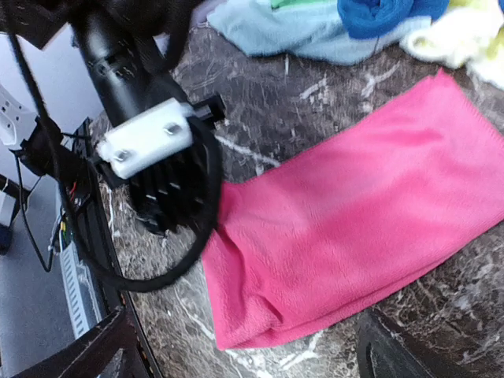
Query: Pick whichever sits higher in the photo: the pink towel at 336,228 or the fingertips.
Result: The pink towel at 336,228
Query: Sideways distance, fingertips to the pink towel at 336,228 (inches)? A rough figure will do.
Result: 3 inches to the right
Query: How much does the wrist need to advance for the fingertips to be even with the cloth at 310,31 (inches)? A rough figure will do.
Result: 11 inches
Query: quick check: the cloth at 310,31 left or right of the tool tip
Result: Right
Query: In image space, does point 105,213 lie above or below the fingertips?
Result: Above
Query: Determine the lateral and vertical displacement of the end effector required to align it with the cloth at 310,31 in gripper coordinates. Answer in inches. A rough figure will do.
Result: 3 inches to the right, 5 inches up
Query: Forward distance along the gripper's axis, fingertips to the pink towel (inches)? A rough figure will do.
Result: 4 inches
